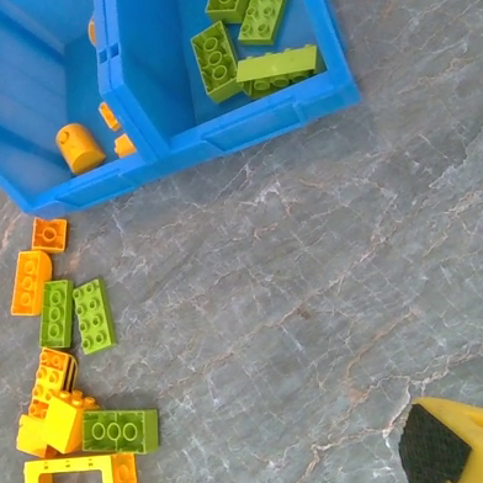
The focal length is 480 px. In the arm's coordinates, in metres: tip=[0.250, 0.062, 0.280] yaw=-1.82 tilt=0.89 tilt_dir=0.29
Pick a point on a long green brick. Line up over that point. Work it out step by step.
Long green brick: at (264, 74)
Where the gripper would land: (397, 387)
Error right in the image ≈ -0.062 m
Error up in the image ≈ 0.232 m
Image right, in the arm's axes = (cos(yaw), sin(yaw)) = (cos(-1.82), sin(-1.82)) = (-0.247, -0.969)
Image up, in the arm's axes = (-sin(yaw), cos(yaw)) = (0.969, -0.247)
Move = error right × image right + error up × image up = -0.062 × (-0.247, -0.969) + 0.232 × (0.969, -0.247) = (0.240, 0.003) m
Goal = tip + move = (0.250, 0.062) + (0.240, 0.003) = (0.490, 0.065) m
Length of the move = √(0.240² + 0.003²) = 0.240 m
Already lined up (within 0.02 m)? 0.240 ≥ 0.02, so no
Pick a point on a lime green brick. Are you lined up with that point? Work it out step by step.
Lime green brick: at (212, 47)
Where the gripper would land: (397, 387)
Error right in the image ≈ -0.114 m
Error up in the image ≈ 0.288 m
Image right, in the arm's axes = (cos(yaw), sin(yaw)) = (cos(-1.82), sin(-1.82)) = (-0.247, -0.969)
Image up, in the arm's axes = (-sin(yaw), cos(yaw)) = (0.969, -0.247)
Move = error right × image right + error up × image up = -0.114 × (-0.247, -0.969) + 0.288 × (0.969, -0.247) = (0.307, 0.039) m
Goal = tip + move = (0.250, 0.062) + (0.307, 0.039) = (0.557, 0.101) m
Length of the move = √(0.307² + 0.039²) = 0.309 m
Lined up (within 0.02 m)? 0.309 ≥ 0.02, so no
